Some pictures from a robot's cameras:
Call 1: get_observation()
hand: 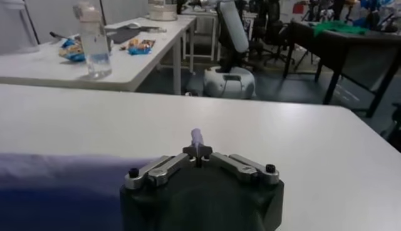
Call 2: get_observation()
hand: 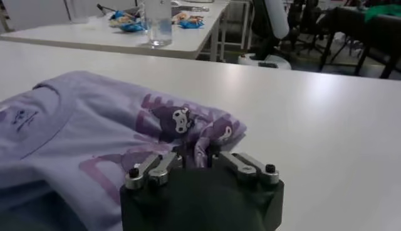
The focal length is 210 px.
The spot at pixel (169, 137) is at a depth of 252 millimeters.
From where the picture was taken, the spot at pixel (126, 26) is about 719 millimeters away.
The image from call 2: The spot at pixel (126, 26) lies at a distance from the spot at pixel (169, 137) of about 621 millimeters.
